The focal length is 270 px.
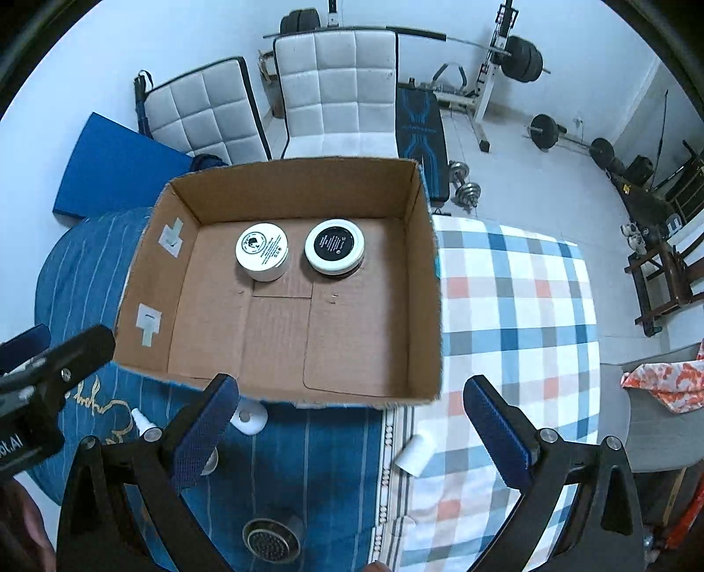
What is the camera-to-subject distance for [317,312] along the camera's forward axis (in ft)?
1.055

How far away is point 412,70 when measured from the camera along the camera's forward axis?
1.317 meters

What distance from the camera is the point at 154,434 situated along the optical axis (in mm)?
61

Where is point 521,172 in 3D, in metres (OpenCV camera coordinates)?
(1.082, -0.795, 1.322)

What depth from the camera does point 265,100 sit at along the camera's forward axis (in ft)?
4.496

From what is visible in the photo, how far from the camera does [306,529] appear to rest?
0.235 m

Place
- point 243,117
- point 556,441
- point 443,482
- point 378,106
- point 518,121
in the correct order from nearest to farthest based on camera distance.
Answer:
1. point 556,441
2. point 443,482
3. point 243,117
4. point 378,106
5. point 518,121

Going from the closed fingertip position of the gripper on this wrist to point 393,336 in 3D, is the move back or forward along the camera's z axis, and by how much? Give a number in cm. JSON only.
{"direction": "forward", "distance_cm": 17.9}

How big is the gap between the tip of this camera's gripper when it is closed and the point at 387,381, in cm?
17.7

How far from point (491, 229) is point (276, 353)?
1.132ft

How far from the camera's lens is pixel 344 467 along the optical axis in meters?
0.264

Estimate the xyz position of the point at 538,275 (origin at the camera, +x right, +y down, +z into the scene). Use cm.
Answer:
(28.0, -3.4, 33.0)

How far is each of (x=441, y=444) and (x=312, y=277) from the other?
0.258 m

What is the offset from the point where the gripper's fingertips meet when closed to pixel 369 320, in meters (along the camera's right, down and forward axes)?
(0.022, -0.011, 0.187)

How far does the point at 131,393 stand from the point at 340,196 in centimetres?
41.6

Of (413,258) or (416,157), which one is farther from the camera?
(416,157)

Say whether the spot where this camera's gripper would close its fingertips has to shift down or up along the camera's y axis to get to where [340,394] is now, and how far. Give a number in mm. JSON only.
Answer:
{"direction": "down", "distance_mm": 70}

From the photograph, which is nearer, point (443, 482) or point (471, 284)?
point (443, 482)

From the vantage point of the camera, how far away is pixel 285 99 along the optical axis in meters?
0.710

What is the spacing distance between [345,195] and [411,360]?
0.214 meters

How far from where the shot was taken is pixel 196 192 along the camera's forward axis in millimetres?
308

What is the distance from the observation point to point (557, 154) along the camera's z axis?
141.7 centimetres

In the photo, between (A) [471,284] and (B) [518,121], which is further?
(B) [518,121]

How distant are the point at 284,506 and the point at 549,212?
69.08 inches

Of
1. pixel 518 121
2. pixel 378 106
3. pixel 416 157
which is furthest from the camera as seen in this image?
pixel 518 121

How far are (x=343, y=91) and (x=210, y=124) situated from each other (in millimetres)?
444

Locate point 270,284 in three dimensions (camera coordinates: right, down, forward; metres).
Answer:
(-0.101, -0.018, 0.339)
